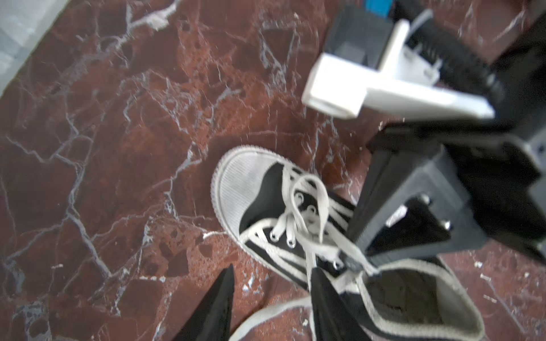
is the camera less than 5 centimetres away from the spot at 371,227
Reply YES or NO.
NO.
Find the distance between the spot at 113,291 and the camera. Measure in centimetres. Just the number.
20.4
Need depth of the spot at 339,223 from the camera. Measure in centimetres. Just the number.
16.5
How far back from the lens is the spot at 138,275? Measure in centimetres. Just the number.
20.6
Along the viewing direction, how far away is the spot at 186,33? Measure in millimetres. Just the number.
229
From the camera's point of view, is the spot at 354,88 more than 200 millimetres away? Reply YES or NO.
NO.
